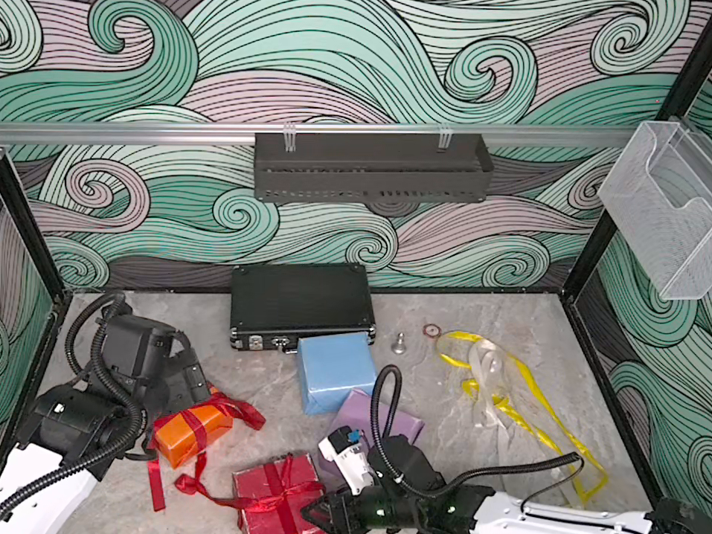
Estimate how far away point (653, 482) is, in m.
0.992
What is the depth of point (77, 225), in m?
1.184
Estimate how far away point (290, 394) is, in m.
1.062
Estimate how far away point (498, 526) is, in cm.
57.8
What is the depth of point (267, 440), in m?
0.988
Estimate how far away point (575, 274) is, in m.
1.230
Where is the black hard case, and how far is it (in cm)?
(286, 305), 116.1 cm
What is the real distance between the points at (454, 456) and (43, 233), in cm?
94.8
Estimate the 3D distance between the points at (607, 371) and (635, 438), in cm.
15.9
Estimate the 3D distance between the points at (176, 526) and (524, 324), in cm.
82.9
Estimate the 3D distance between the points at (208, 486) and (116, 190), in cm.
61.0
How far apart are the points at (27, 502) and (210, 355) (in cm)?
69.8
